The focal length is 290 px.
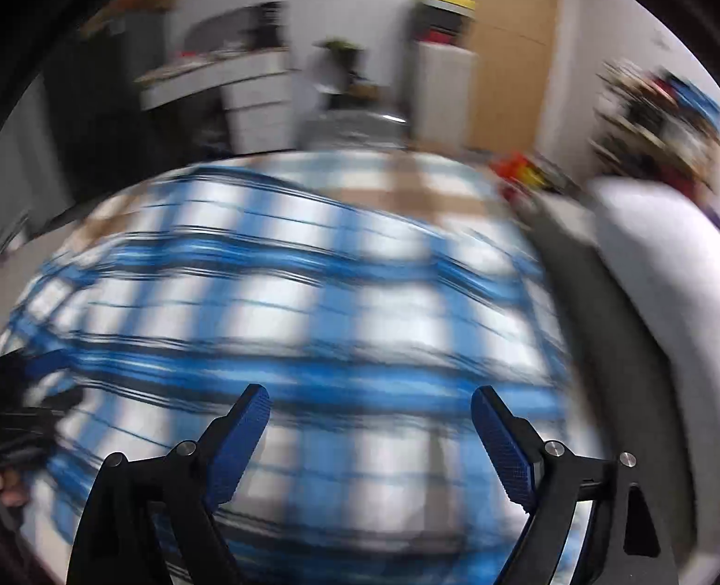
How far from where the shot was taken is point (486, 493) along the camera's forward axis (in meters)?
0.110

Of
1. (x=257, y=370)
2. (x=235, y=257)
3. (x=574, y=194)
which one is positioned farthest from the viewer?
(x=574, y=194)

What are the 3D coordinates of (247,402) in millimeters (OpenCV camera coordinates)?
(-41, 39, 94)

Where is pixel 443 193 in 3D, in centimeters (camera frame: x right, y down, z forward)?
(10.6, -12.8, 34.4)

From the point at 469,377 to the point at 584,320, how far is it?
0.401 ft

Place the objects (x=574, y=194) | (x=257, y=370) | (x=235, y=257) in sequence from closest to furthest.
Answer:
(x=257, y=370) < (x=235, y=257) < (x=574, y=194)

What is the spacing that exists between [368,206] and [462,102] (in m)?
1.314

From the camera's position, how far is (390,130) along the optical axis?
3.682 feet

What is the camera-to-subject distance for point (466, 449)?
5.03 inches

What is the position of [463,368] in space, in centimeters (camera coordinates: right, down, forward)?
(6.4, 4.6, 16.5)

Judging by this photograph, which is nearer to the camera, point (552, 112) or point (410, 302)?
point (410, 302)

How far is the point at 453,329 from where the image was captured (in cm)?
18.6

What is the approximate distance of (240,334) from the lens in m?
0.178

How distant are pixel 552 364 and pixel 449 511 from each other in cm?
13.1

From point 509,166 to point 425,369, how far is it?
5.675ft

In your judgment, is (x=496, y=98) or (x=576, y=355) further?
(x=496, y=98)

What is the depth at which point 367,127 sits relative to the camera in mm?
1112

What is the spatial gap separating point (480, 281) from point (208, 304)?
0.711ft

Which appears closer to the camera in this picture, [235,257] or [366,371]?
[366,371]

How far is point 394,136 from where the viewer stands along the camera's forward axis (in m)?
1.142

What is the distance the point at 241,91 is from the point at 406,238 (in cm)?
145.2

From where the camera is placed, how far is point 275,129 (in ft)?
4.252

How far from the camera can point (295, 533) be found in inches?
3.87
